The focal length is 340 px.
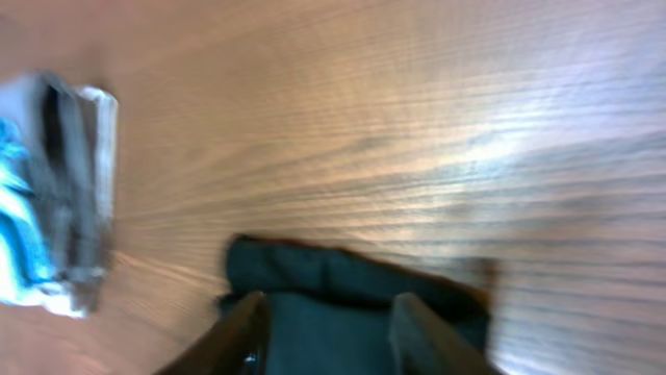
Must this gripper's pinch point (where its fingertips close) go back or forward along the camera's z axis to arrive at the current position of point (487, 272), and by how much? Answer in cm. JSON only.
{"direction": "forward", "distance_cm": 8.9}

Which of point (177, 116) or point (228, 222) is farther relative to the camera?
point (177, 116)

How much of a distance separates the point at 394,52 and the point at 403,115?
3.9cm

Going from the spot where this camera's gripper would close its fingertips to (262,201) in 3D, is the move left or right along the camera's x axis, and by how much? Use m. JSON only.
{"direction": "left", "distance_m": 0.054}

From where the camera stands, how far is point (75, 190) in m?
0.390

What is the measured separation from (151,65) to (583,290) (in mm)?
406

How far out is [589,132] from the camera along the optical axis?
6.20 inches

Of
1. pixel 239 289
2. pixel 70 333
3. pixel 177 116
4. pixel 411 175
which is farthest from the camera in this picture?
pixel 70 333

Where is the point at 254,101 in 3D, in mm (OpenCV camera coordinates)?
(-61, -69, 274)

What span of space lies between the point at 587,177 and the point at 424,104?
90 millimetres

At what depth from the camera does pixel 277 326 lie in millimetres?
259

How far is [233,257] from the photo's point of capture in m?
0.284

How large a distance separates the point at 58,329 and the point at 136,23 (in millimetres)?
483

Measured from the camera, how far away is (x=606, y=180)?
0.155 meters

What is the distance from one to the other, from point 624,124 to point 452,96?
0.079m

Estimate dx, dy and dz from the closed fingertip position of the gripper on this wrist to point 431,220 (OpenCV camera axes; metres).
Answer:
(0.060, -0.015, 0.105)

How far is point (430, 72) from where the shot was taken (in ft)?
0.644

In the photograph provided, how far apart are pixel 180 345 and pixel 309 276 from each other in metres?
0.198

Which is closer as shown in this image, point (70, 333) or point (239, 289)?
point (239, 289)

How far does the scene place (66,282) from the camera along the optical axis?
395 millimetres

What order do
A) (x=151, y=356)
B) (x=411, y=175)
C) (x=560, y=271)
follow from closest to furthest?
(x=560, y=271)
(x=411, y=175)
(x=151, y=356)

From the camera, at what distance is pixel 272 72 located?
0.263 meters

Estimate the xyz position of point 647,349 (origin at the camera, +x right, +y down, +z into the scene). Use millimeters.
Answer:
(142, 73, 150)

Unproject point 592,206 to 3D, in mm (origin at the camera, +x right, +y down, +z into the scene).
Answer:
(124, 10, 158)

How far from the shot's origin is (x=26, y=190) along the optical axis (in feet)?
1.186

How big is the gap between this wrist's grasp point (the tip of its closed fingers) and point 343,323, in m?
0.144

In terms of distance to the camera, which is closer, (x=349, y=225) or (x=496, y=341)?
(x=496, y=341)
